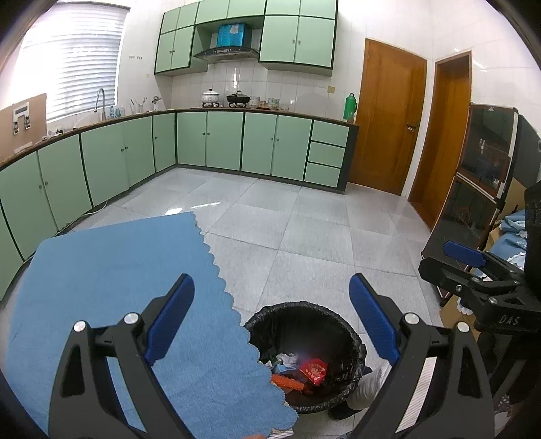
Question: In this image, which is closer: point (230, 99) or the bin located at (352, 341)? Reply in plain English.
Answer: Going with the bin located at (352, 341).

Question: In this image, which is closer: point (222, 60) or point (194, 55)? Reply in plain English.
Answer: Going with point (194, 55).

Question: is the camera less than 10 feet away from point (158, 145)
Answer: Yes.

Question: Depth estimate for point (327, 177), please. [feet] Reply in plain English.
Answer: The camera is 6.8 feet from point (327, 177).

